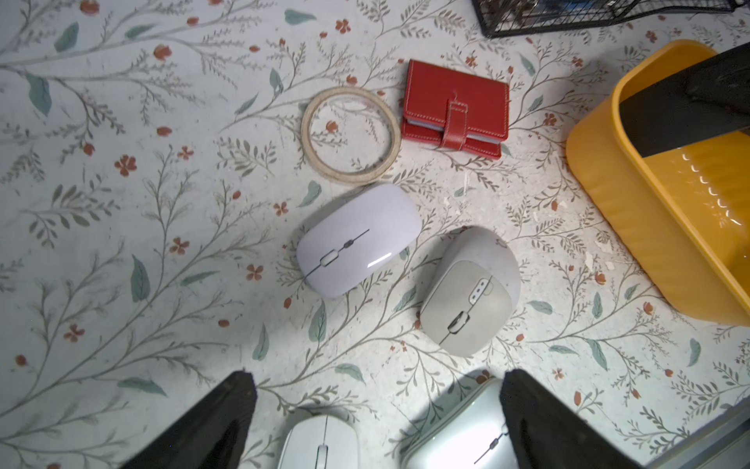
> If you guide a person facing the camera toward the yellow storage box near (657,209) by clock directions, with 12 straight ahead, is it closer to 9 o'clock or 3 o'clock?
9 o'clock
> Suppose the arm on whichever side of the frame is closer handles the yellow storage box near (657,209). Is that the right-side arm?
yes
